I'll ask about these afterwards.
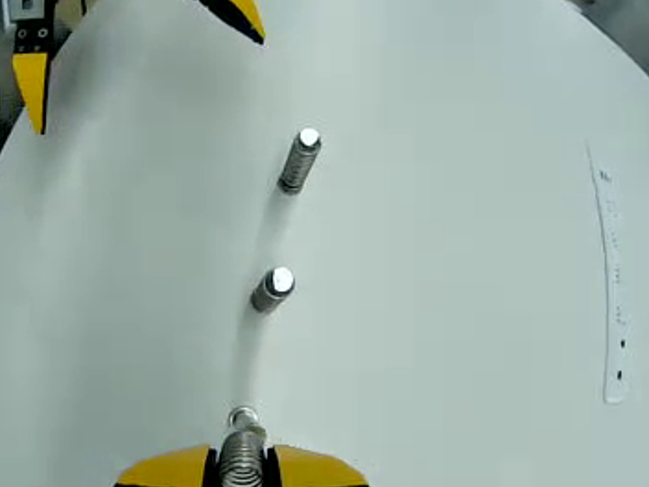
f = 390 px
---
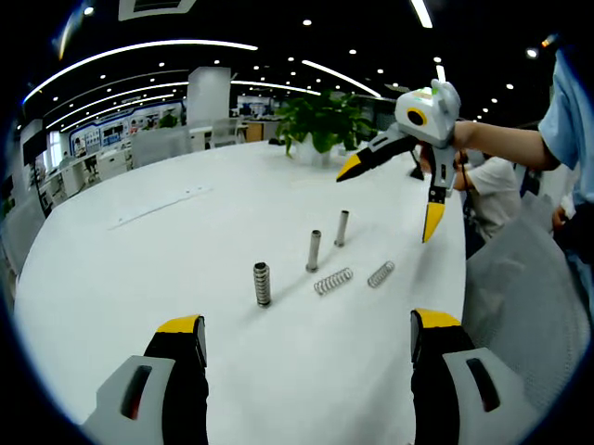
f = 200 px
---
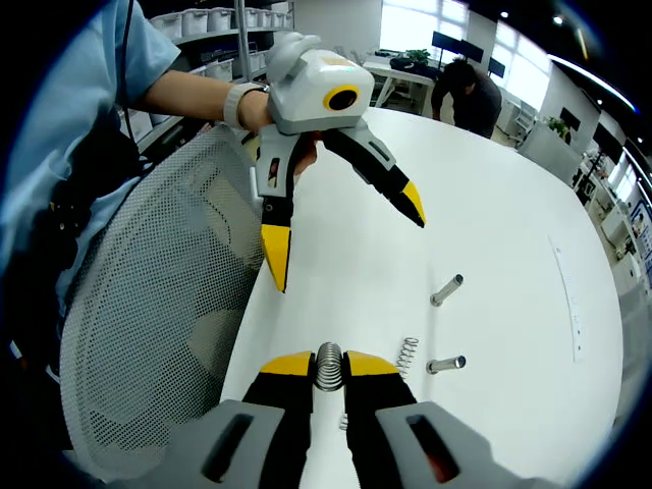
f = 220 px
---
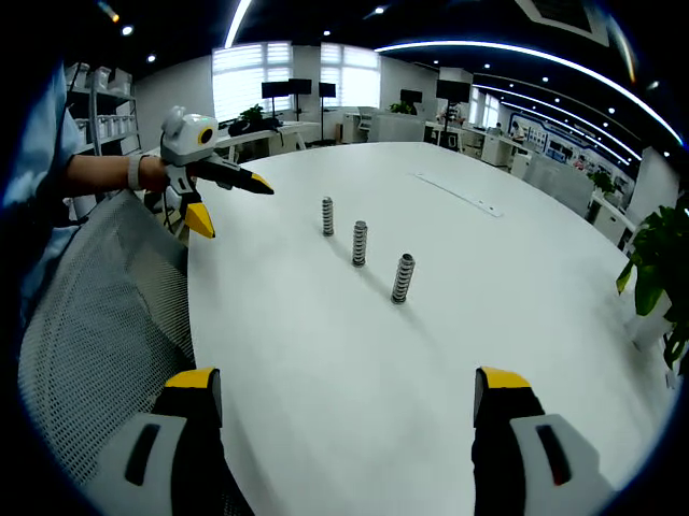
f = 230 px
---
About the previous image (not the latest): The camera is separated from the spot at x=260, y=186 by 15 cm.
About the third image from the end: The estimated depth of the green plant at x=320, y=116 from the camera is 57 cm.
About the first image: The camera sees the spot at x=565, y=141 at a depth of 39 cm.
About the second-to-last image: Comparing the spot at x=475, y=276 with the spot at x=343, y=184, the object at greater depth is the spot at x=343, y=184.
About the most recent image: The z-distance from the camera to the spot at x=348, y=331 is 21 cm.
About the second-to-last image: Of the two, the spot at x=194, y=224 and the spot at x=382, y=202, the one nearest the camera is the spot at x=194, y=224.
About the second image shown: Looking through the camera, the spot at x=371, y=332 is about 18 cm away.
